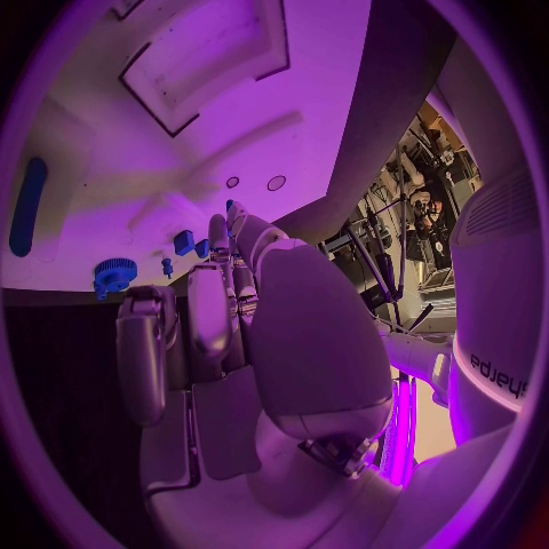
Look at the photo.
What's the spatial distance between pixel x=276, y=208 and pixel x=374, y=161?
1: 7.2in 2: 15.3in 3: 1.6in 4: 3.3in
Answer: 1
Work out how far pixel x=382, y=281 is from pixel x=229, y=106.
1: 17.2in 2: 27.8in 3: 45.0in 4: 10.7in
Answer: 2
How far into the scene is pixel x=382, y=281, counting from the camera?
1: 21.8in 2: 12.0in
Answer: 1
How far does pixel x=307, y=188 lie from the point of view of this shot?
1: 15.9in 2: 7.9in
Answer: 2
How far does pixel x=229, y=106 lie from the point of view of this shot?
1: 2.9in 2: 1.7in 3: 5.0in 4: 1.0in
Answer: 1
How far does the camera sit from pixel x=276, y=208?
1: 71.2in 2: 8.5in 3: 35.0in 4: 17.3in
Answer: 2
